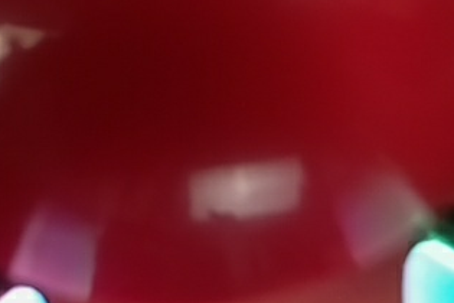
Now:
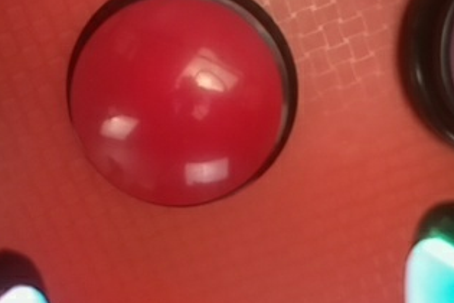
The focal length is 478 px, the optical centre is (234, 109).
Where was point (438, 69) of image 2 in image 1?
out of view
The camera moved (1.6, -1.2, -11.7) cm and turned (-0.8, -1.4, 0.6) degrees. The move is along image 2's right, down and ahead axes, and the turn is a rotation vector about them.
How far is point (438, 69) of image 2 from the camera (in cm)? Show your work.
In image 1: out of view, so can't triangulate
Depth by eye ≈ 16.6 cm
